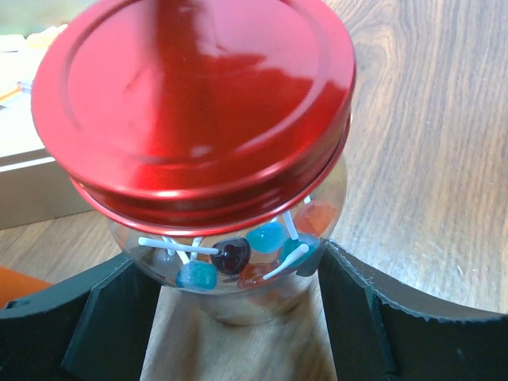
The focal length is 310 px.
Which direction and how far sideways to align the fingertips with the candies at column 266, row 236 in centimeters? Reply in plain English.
Approximately 0.9 cm right.
